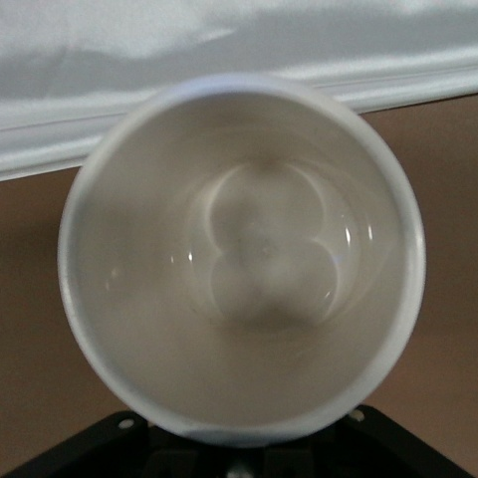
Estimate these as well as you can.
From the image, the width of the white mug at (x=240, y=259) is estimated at 10.1 cm.
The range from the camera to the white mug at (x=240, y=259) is 18.9 cm.
